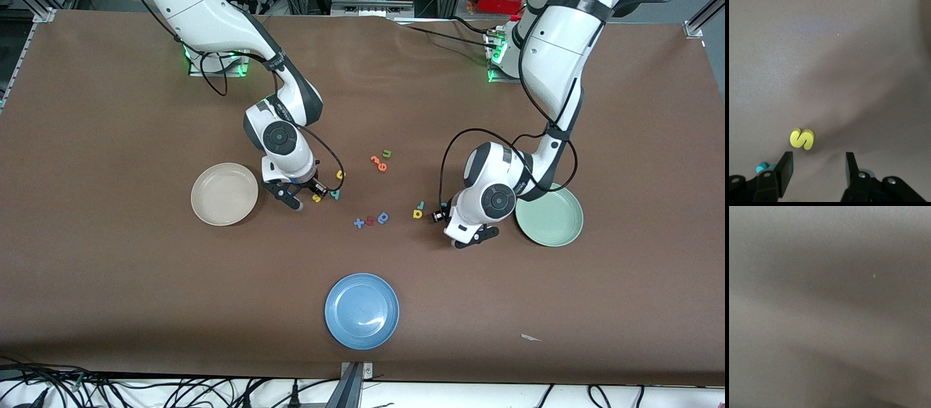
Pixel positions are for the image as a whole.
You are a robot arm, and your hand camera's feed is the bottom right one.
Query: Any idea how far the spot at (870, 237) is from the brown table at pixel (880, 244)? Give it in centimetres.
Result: 0.5
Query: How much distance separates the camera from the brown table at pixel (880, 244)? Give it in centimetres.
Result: 12.6
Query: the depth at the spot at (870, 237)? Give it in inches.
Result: 5.0
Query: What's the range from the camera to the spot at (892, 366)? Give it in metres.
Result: 0.143
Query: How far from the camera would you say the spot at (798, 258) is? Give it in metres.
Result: 0.134
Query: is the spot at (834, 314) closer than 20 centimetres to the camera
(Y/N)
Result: Y
